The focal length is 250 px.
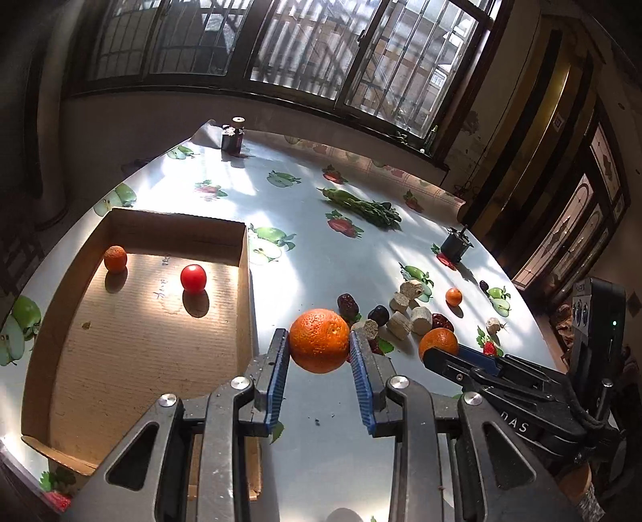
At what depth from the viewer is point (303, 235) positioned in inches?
15.67

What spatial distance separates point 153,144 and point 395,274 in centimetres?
150.3

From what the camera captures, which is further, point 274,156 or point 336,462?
point 274,156

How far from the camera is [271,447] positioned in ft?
0.536

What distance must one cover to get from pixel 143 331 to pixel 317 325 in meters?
0.187

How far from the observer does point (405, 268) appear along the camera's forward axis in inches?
17.01

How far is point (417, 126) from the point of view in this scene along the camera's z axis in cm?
125.7

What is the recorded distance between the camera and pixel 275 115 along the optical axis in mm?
1089

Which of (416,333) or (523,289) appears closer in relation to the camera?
(416,333)

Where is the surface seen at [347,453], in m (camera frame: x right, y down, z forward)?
(0.025, 0.164, 0.177)

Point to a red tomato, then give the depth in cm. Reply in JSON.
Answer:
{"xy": [193, 278], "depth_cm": 23.1}

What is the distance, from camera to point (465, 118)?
109.2 centimetres

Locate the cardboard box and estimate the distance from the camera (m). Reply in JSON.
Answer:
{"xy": [120, 357], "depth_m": 0.160}

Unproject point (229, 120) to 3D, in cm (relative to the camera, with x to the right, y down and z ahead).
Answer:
(-48.4, -80.0, 107.6)

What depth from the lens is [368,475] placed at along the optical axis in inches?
6.43

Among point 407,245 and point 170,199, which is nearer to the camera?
point 170,199

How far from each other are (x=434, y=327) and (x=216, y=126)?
0.744m

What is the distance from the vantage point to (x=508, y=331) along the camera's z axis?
406 mm

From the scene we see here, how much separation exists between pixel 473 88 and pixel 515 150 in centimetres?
45.4
